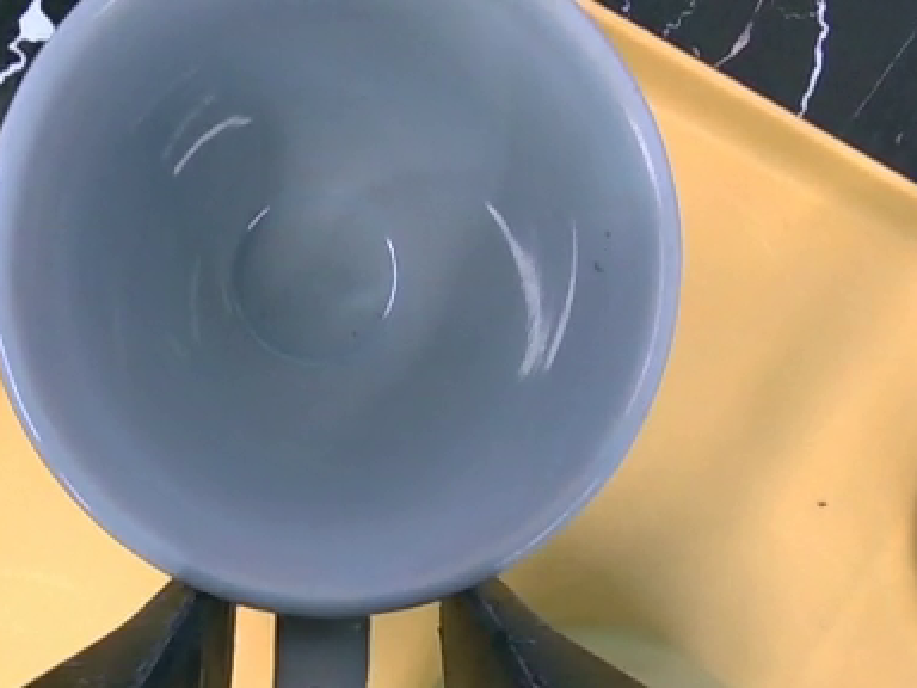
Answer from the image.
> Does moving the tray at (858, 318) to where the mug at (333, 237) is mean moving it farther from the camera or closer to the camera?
closer
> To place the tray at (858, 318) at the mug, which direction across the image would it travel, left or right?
left
